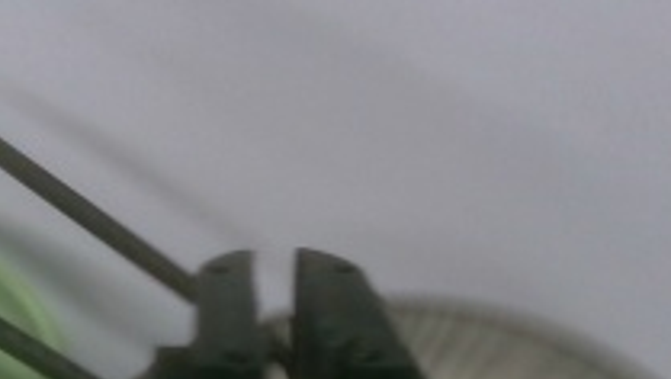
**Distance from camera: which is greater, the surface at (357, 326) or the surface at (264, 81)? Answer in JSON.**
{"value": "surface at (264, 81)"}

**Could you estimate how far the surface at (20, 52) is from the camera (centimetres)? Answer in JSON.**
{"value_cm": 15.9}

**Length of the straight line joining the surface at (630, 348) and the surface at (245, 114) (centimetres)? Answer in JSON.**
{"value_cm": 10.7}

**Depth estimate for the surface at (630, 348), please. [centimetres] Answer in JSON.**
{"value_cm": 17.6}

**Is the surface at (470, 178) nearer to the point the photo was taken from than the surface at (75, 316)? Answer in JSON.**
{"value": false}

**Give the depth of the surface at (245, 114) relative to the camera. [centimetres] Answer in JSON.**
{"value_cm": 16.9}

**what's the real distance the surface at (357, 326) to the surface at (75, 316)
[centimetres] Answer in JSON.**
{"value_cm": 8.7}

